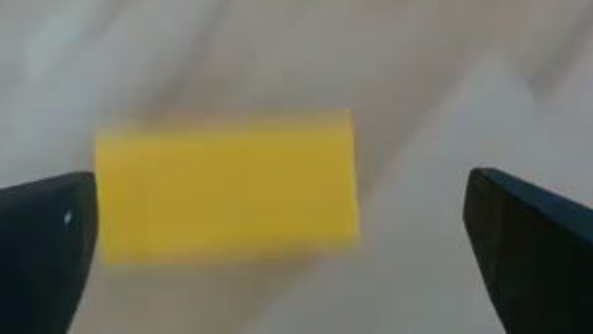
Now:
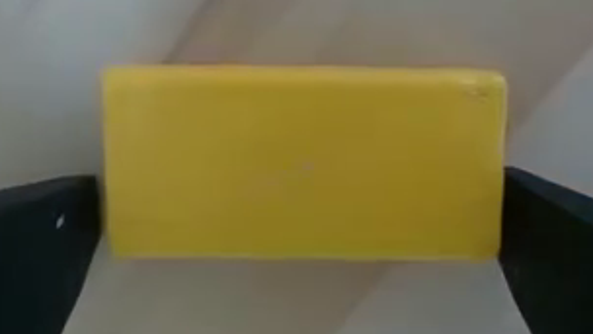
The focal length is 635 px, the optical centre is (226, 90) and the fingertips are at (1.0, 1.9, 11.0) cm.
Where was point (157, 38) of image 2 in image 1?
[132, 102]
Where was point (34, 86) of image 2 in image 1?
[46, 130]
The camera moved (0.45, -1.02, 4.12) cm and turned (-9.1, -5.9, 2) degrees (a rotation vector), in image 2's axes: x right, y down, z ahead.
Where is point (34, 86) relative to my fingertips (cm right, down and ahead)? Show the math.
In image 1: (46, 130)
Lens distortion: small
Without the rotation = (46, 130) rotated by (9.1, 5.9, -2) degrees = (114, 34)
Shift in x = 114 - 34 = 80 px
Pixels from centre = 114 - 226 = -112 px
Depth = (focal length × move right - pixels from centre × move ahead) / shift = (635 × 0.45 - (-112) × 4.12) / 80 = (285.75 - (-461.44)) / 80 = 747.19 / 80 = 9.3 cm
Right of the camera = (x - centre x) × depth / focal length = (34 - 226) × 9.3 / 635 = -2.8 cm
Down from the camera = (y - centre y) × depth / focal length = (86 - 90) × 9.3 / 635 = -0.1 cm
From the fingertips = (right, down, depth) - fingertips = (-2.8, -0.1, 9.3) - (1.0, 1.9, 11.0) = (-3.8, -2.0, -1.7) cm
Between the fingers? no
